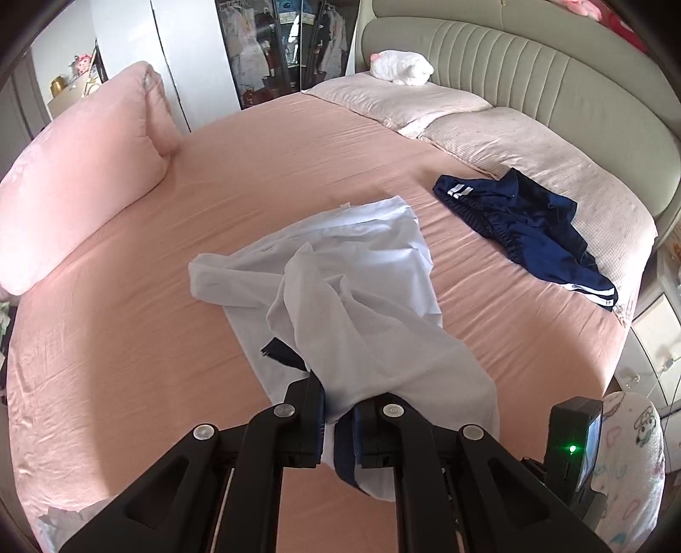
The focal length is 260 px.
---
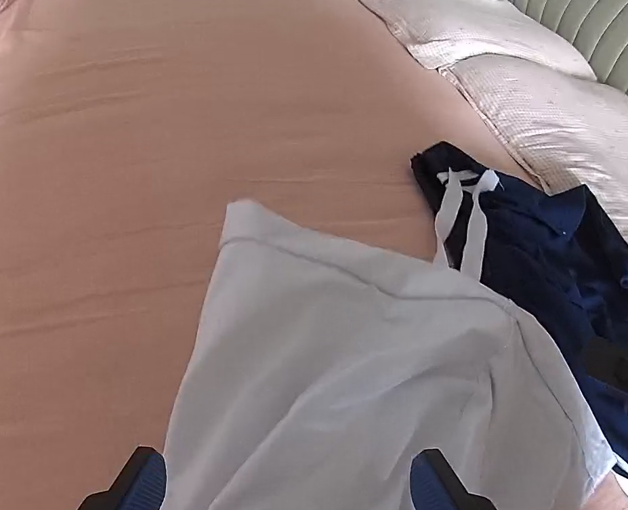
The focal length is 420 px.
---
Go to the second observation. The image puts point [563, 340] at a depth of twenty-nine centimetres.
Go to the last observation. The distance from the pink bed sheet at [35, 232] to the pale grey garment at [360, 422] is twenty-six centimetres.
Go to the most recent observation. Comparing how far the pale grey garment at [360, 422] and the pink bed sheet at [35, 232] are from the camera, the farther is the pink bed sheet.
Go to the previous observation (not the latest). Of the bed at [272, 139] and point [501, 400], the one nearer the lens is point [501, 400].
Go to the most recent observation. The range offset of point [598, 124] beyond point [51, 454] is thirty-two centimetres.
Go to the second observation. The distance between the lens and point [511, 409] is twenty-four centimetres.
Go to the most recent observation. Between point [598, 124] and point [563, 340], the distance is forty centimetres.
